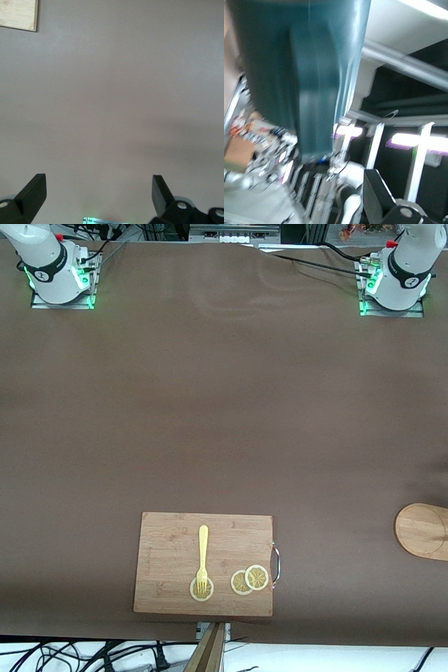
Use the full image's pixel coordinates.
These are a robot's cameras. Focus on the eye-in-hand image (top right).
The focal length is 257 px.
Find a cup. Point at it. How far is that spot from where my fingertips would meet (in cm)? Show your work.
Where the fingertips would meet: pixel (289, 173), depth ≈ 16.4 cm
Cup: pixel (297, 47), depth ≈ 12.6 cm
Ahead = object depth − fingertip depth = 12.6 − 16.4 = -3.8 cm
Right of the fingertips ≈ 0.7 cm
Down from the fingertips ≈ -7.6 cm
Straight-line distance = √(ahead² + right² + down²) = √((-3.8)² + 0.7² + (-7.6)²) = 8.5 cm
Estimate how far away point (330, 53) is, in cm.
12.8
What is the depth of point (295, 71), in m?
0.130
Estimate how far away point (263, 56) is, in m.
0.143
